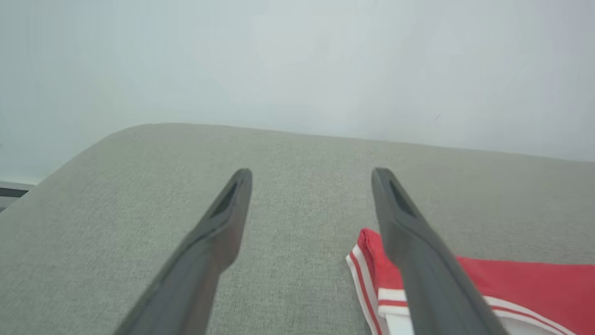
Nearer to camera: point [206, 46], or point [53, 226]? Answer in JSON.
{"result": "point [53, 226]"}

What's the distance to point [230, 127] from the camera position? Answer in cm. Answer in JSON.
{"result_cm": 51.4}

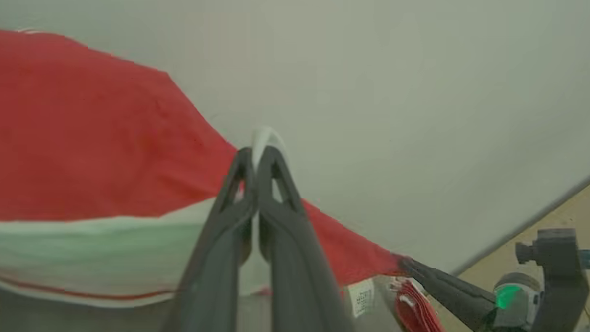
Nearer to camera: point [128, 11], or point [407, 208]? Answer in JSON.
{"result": "point [128, 11]"}

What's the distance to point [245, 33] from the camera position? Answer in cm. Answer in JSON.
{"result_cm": 50.8}

